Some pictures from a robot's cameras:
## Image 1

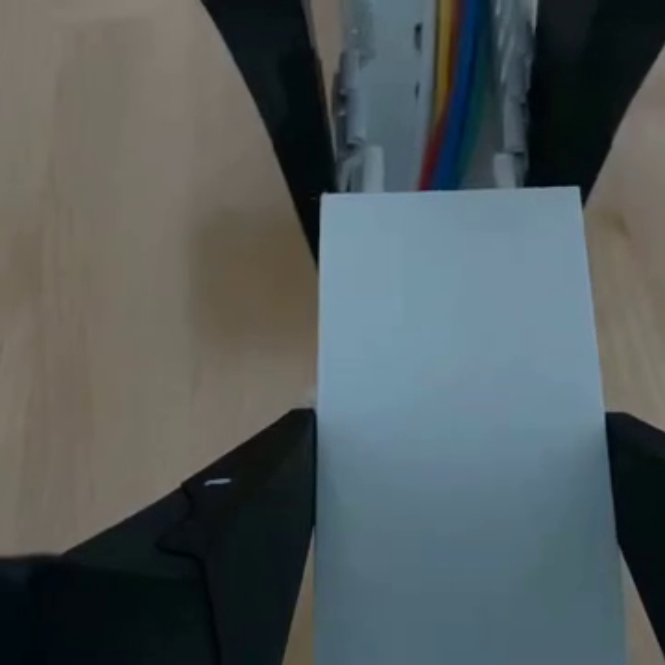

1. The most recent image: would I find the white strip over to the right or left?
right
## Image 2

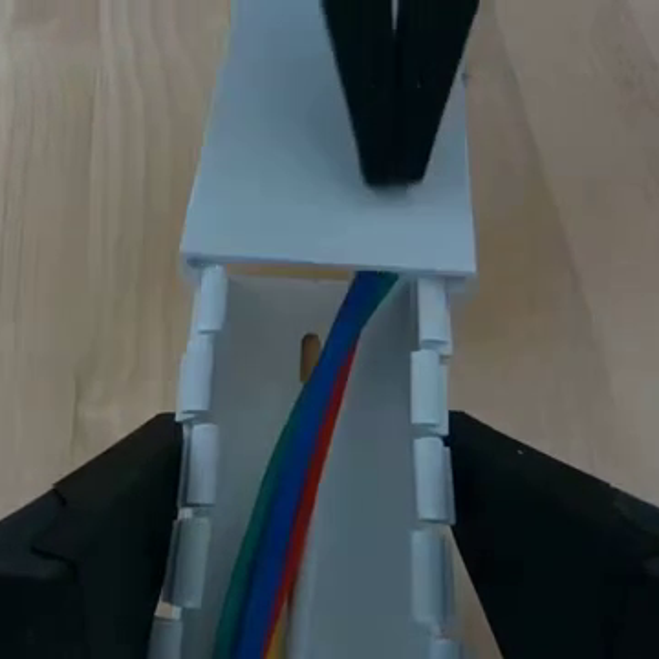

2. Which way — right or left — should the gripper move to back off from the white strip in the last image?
right
